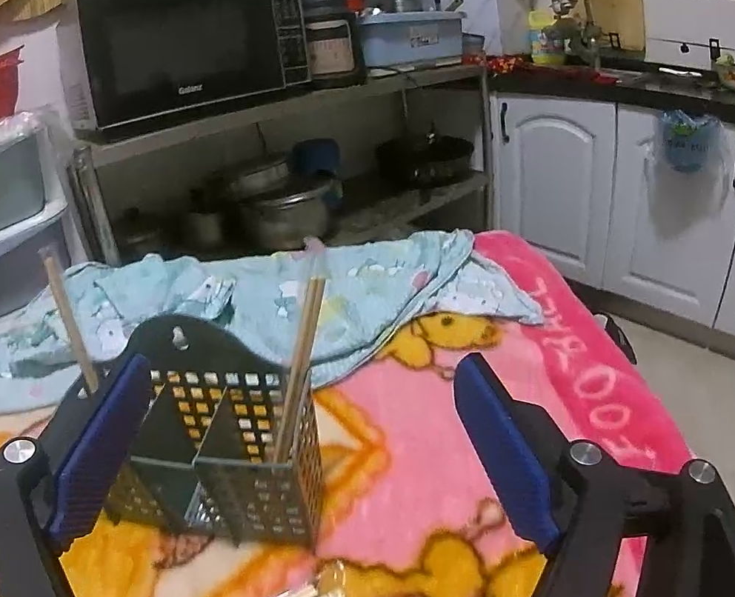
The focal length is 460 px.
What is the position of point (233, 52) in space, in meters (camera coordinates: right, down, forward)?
(-0.244, -0.462, 0.743)

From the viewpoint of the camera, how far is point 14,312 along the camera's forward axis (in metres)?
0.675

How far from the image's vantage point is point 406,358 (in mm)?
478

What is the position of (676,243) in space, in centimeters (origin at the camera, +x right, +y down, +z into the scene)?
(89.4, -12.1, 107.7)

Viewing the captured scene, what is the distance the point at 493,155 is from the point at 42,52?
4.446 feet

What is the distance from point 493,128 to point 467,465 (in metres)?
1.262

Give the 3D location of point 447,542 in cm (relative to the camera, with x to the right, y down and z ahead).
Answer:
(6.2, 17.7, 29.3)

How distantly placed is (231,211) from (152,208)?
0.237 metres

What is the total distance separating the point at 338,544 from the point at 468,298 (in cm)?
33.6

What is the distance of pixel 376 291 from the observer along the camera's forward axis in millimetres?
552

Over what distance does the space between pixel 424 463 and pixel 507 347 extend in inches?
6.54

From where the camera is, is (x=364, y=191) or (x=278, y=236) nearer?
(x=278, y=236)

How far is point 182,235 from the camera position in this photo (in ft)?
3.453

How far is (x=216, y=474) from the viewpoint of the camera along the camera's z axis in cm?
24.7

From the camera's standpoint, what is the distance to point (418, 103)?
152.2 centimetres

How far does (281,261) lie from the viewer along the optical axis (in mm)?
680

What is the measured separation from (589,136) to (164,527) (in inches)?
52.10

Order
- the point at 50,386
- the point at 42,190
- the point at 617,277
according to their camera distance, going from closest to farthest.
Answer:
the point at 50,386
the point at 42,190
the point at 617,277

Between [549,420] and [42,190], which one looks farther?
[42,190]

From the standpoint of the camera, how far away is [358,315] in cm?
51.0

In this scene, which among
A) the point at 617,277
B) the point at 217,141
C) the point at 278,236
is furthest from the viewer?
the point at 617,277

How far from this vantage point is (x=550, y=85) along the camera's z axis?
115.4 cm
